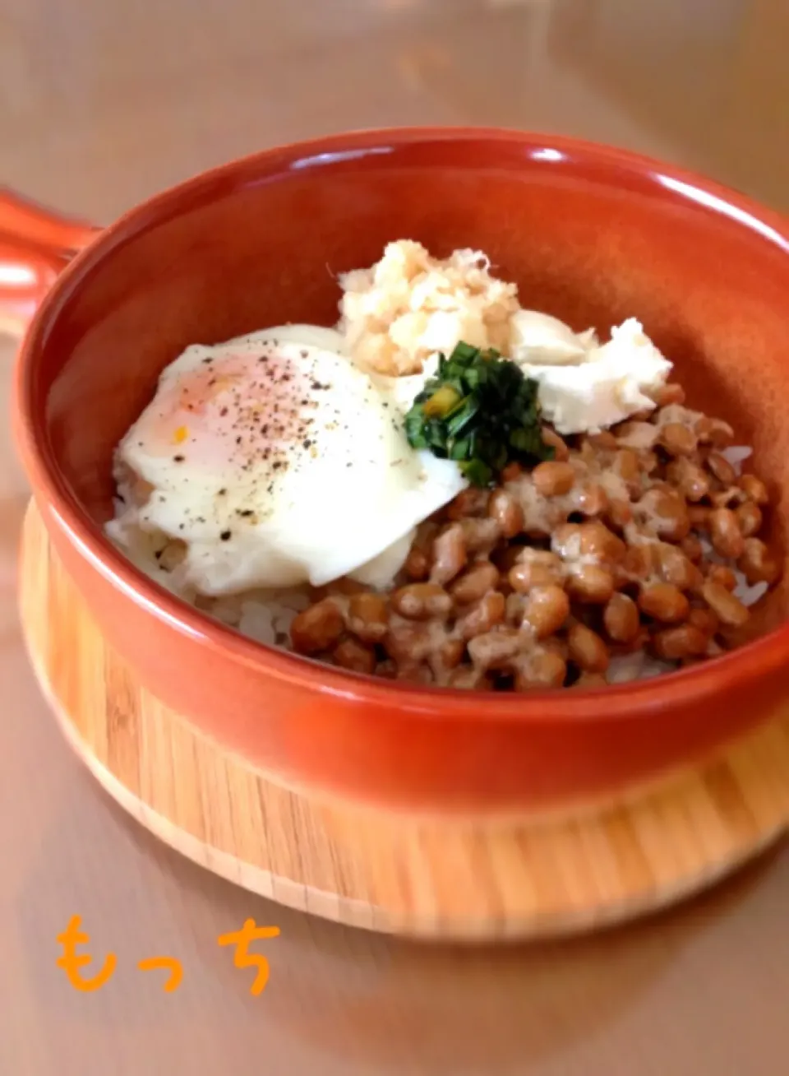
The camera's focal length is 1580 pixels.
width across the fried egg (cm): 7.1
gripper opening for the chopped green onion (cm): 3.1
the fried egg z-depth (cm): 34.7
